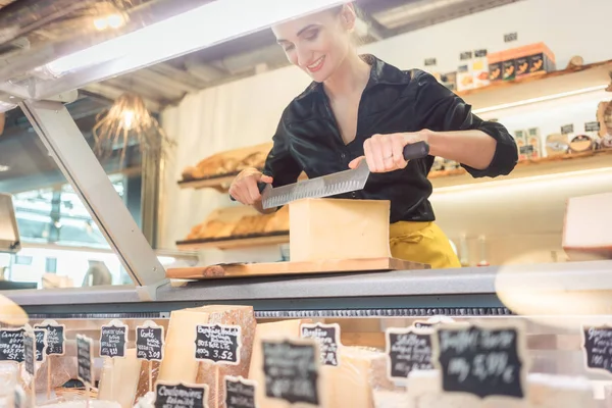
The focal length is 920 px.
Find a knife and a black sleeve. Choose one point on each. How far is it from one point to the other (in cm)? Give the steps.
Knife: pixel (328, 181), depth ≈ 173.5 cm
Black sleeve: pixel (461, 118), depth ≈ 208.8 cm
Difference across the image ≈ 34.5 cm
Depth difference = 208.8 - 173.5 = 35.3 cm
Straight-line distance = sqrt(difference across the image^2 + depth difference^2) = sqrt(34.5^2 + 35.3^2) = 49.4 cm
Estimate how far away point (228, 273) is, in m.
1.709
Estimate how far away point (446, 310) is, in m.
1.470
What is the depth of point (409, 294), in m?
1.499
